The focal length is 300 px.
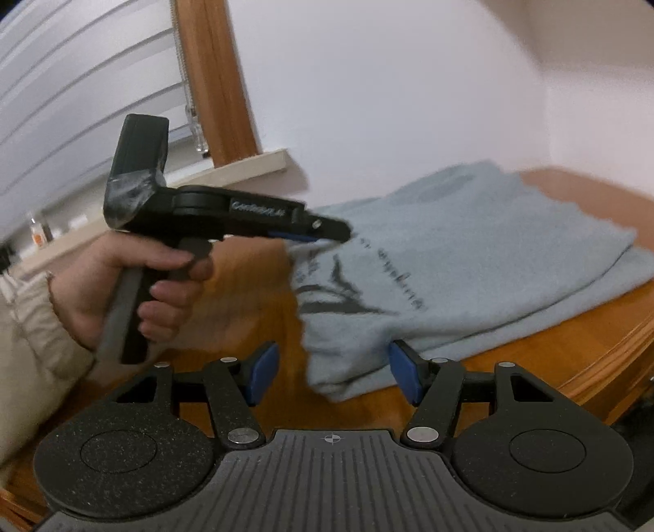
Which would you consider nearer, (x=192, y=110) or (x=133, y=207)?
(x=133, y=207)

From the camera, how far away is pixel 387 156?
0.466m

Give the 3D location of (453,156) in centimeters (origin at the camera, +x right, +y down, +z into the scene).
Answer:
(21.5, -21.1, 47.8)

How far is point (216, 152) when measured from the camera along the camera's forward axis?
425mm

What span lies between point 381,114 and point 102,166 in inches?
19.83

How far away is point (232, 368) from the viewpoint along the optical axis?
9.4cm

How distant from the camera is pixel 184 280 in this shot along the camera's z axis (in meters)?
0.188

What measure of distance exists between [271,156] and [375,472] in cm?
43.5

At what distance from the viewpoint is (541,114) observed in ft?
1.503

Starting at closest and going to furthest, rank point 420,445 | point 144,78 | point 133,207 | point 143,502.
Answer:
point 143,502 < point 420,445 < point 133,207 < point 144,78

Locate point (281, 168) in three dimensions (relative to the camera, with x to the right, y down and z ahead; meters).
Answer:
(-0.073, -0.160, 0.432)

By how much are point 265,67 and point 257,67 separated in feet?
0.042

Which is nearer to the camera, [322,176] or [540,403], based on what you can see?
[540,403]

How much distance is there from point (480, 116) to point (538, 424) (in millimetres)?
561

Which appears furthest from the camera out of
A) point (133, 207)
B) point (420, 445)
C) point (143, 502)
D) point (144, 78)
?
point (144, 78)

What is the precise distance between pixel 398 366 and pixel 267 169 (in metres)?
0.381

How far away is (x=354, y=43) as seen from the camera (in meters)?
0.381

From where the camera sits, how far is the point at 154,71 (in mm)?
373

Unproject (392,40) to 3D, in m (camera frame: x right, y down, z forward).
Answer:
(0.101, -0.385, 0.383)

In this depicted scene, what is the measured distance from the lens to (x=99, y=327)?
0.173 m

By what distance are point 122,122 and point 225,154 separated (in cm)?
22.5

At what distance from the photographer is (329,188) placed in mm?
480

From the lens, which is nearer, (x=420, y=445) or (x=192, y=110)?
(x=420, y=445)
